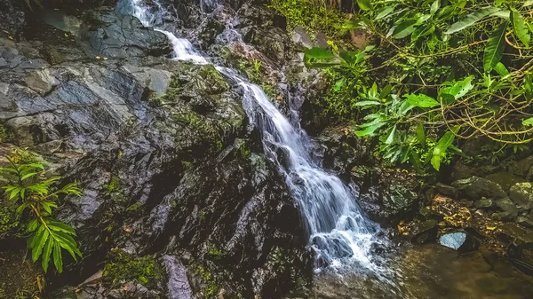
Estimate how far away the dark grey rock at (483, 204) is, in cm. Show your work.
Edges: (473, 203), (493, 203)
Physical span ~ 38.3 cm
Span in pixels = 493 - 473 = 20 px
Focal length ~ 320 px
Distance from the camera = focal length * physical span / span in pixels = 320 * 38.3 / 20 = 612.8 cm
